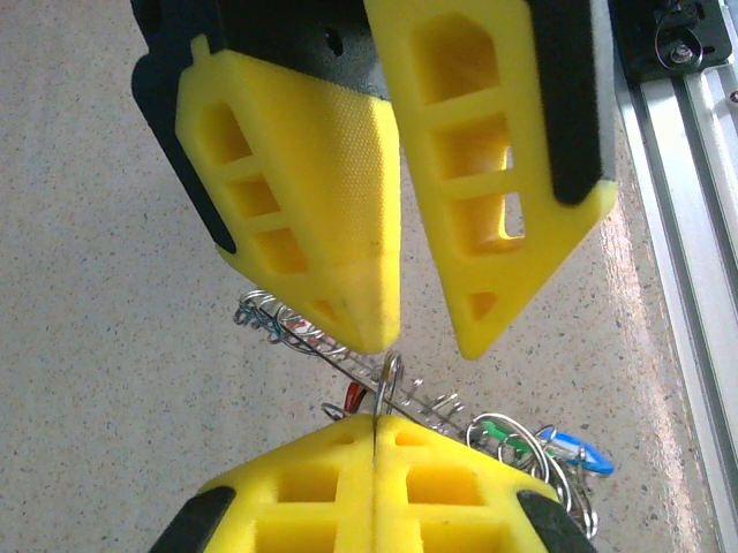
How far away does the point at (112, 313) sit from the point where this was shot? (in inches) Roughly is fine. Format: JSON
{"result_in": 16}
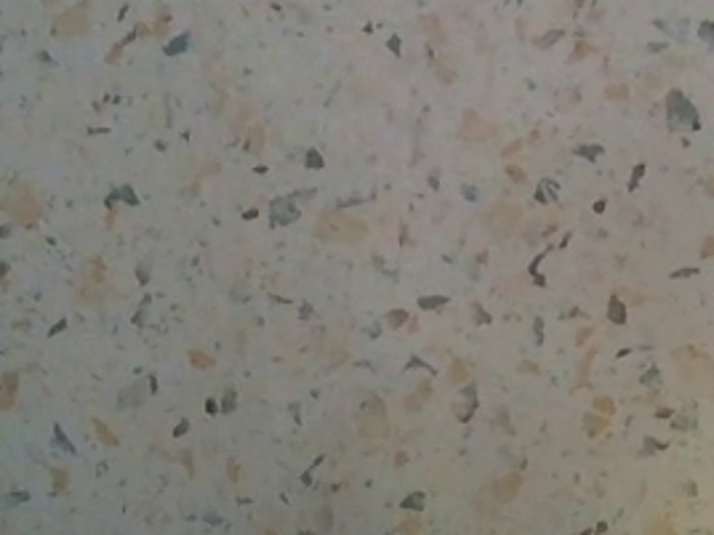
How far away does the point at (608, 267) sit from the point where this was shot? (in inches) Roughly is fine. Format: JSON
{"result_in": 4}
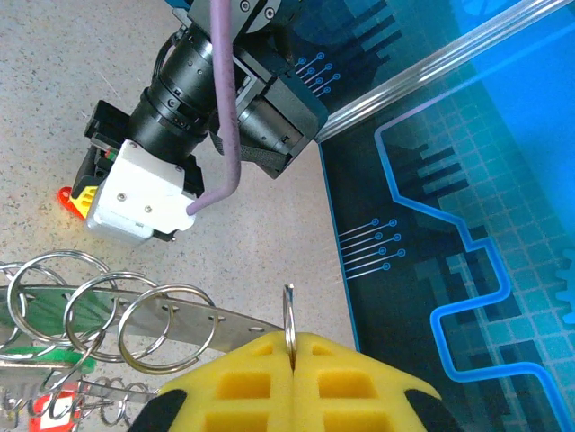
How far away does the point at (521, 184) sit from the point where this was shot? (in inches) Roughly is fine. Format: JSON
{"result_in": 26}
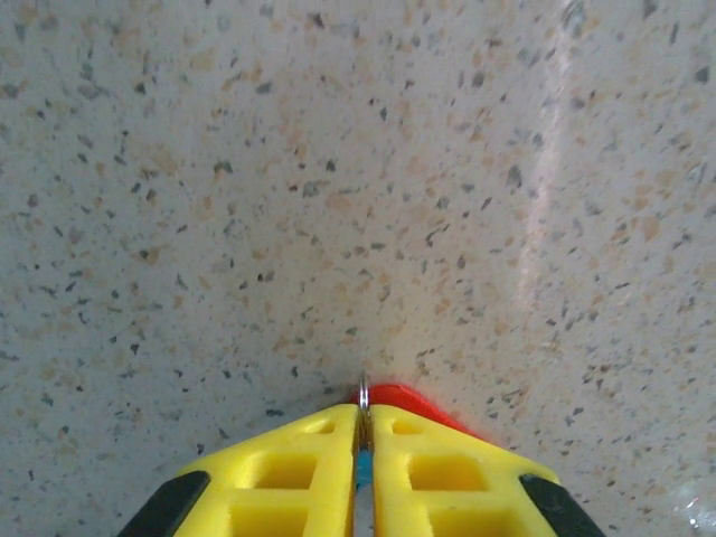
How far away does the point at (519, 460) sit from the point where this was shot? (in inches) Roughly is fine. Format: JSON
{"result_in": 3}
